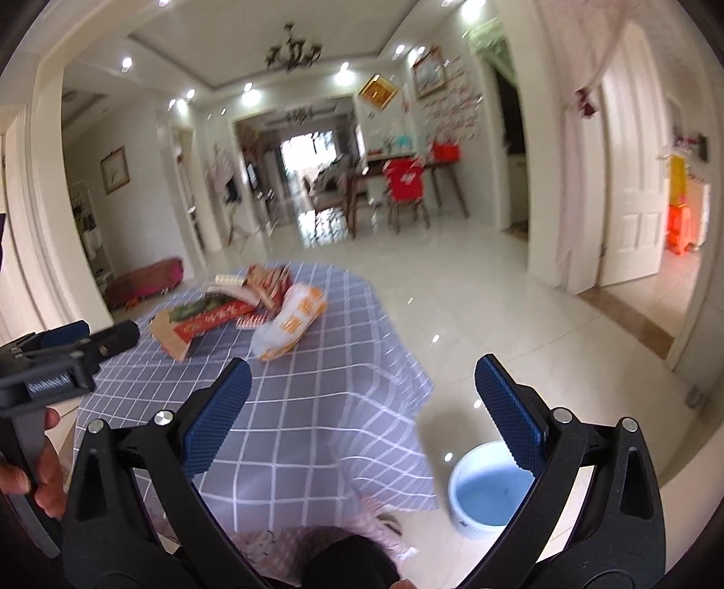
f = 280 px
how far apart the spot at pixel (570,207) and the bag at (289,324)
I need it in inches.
62.6
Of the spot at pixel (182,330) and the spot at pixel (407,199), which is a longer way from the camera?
spot at pixel (407,199)
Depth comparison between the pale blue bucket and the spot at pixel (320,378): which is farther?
pale blue bucket
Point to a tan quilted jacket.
not found
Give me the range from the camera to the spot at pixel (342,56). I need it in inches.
125.7
